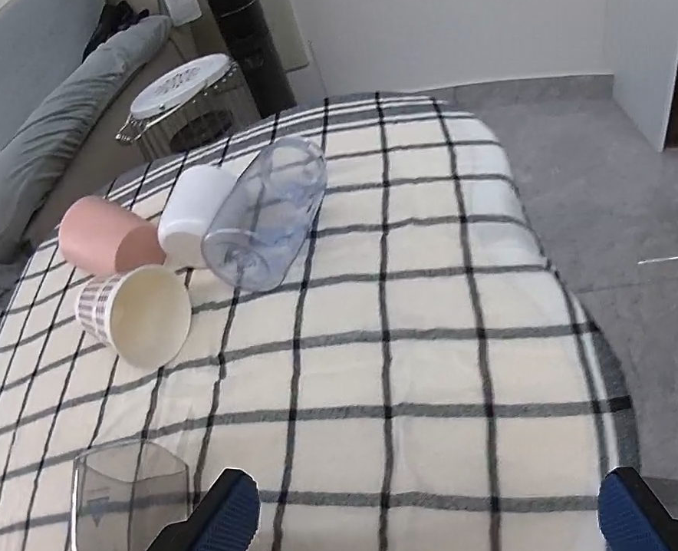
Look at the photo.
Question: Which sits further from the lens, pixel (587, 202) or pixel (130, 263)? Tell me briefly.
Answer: Of pixel (130, 263) and pixel (587, 202), the more distant from the viewpoint is pixel (587, 202).

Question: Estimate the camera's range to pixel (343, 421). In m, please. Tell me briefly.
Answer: The range from the camera to pixel (343, 421) is 0.260 meters.

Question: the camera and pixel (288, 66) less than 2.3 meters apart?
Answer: Yes

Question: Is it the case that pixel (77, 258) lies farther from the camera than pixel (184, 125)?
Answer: No

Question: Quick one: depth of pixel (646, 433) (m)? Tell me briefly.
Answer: The z-distance from the camera to pixel (646, 433) is 0.607 meters.

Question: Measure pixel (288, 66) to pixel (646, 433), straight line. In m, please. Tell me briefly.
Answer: The vector from pixel (288, 66) to pixel (646, 433) has a length of 1.272 meters.

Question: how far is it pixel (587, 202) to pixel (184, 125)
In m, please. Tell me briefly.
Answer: Measured in 3D, the distance from pixel (587, 202) to pixel (184, 125) is 0.872 meters.

